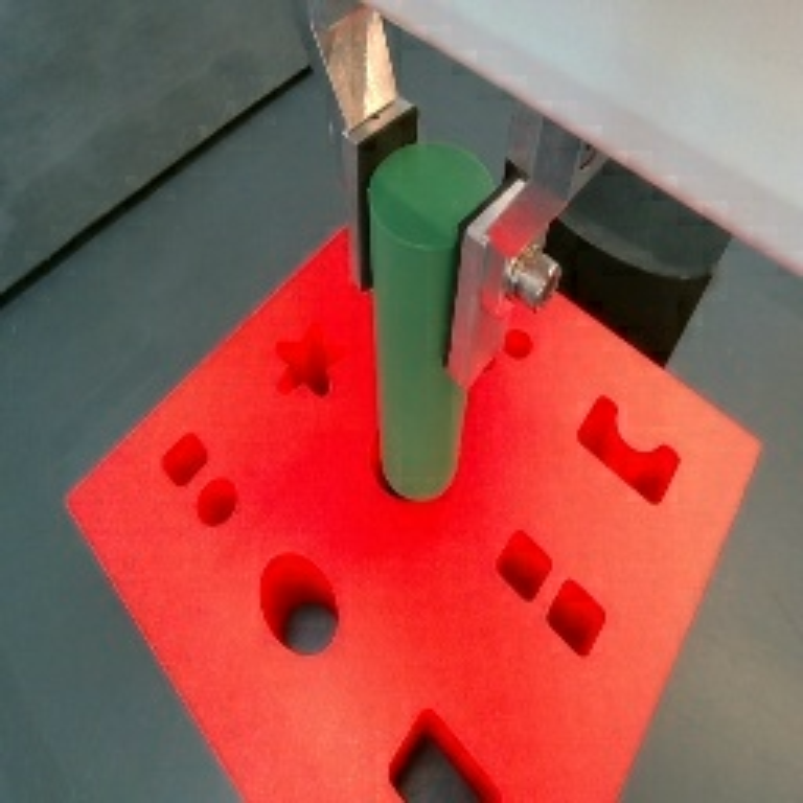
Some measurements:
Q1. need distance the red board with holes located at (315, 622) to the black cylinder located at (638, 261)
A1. approx. 27.7 cm

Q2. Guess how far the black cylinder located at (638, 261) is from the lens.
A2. approx. 33.8 cm

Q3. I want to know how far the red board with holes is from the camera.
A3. approx. 23.8 cm

